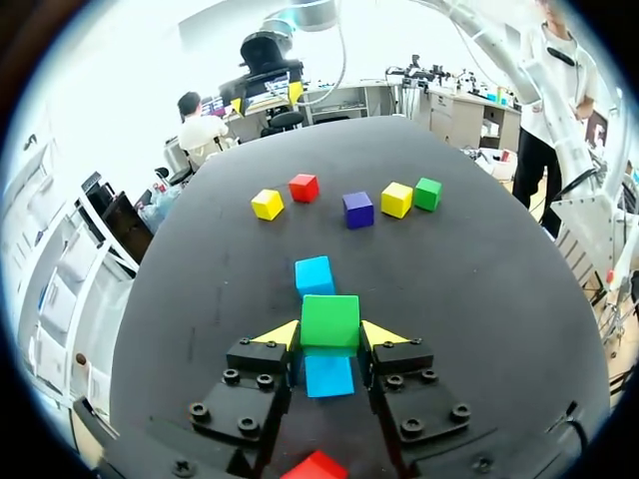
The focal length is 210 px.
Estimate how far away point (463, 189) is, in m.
0.284
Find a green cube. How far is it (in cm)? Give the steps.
Pixel: (330, 319)
Endpoints: (301, 320), (360, 323)
Size in the image = √((360 - 301)² + (323 - 320)²) = 59 px
True size ≈ 3.1 cm
Distance from the camera = focal length × true size / size in the image = 210 × 3.1 / 59 = 11.0 cm
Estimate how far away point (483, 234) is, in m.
0.217
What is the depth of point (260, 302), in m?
0.201
